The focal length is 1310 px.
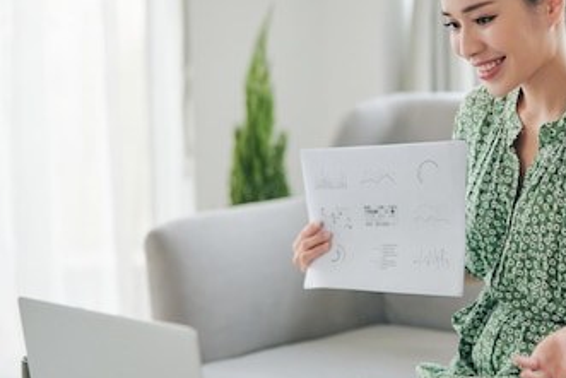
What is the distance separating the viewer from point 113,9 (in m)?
3.76

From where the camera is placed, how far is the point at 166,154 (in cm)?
395

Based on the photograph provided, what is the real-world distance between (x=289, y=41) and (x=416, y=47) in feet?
1.47

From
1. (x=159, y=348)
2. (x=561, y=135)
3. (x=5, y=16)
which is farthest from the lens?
(x=5, y=16)

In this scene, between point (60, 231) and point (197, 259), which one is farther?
point (60, 231)

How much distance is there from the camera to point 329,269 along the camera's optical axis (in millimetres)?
2012

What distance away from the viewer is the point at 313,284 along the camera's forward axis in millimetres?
2003

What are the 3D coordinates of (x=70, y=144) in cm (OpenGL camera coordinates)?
(-60, 13, -375)

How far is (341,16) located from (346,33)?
62 mm

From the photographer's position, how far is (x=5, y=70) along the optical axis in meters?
3.59

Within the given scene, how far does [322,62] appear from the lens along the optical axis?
441 centimetres

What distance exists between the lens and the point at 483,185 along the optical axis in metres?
2.04

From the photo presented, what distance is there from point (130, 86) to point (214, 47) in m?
0.36

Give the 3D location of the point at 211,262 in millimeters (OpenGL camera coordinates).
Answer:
(-145, -148, -2656)

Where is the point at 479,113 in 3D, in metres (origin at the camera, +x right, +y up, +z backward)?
(0.32, 0.12, -2.14)

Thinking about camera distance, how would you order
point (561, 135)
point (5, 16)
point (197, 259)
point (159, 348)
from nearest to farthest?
point (159, 348), point (561, 135), point (197, 259), point (5, 16)

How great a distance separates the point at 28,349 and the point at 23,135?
2072 mm

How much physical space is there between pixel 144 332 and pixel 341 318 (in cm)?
152

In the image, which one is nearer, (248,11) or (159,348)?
(159,348)

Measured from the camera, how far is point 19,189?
3.60 meters

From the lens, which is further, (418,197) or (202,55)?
(202,55)

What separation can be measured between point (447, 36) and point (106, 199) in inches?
46.1

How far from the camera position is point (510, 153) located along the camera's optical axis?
6.58ft
